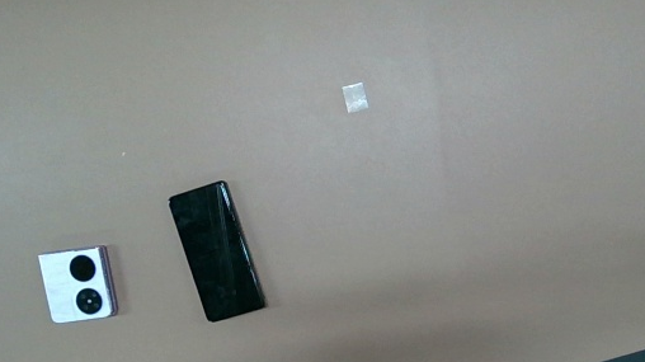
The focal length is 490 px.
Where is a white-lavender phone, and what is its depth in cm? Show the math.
Pixel: (80, 286)
Edges: (71, 251), (83, 320)
Apparent span = sqrt((83 - 71)**2 + (320 - 251)**2) = 70 px
Real span ~ 8.3 cm
Depth = focal length * real span / apparent span = 490 * 8.3 / 70 = 58.1 cm
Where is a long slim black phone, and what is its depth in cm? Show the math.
Pixel: (216, 249)
Edges: (196, 188), (238, 315)
Apparent span = sqrt((238 - 196)**2 + (315 - 188)**2) = 134 px
Real span ~ 15.6 cm
Depth = focal length * real span / apparent span = 490 * 15.6 / 134 = 57.0 cm
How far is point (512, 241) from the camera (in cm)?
57.4
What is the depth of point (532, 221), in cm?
57.0
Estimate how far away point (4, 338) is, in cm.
60.1
